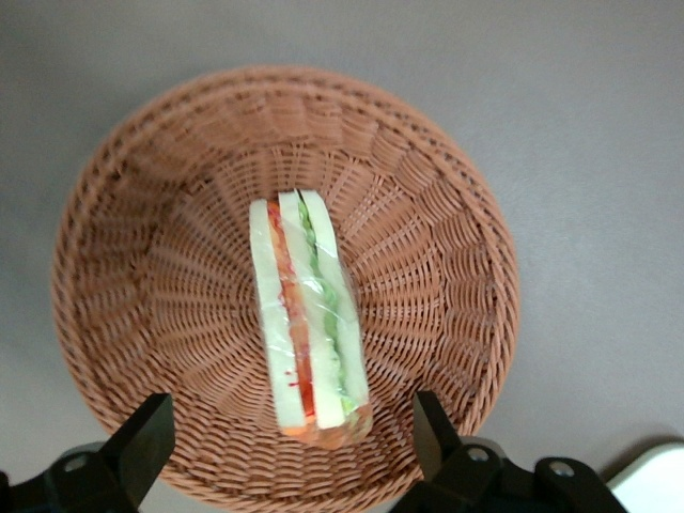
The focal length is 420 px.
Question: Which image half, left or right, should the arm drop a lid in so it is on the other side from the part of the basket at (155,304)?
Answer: Right.

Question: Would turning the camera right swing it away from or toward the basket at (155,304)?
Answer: Away from.

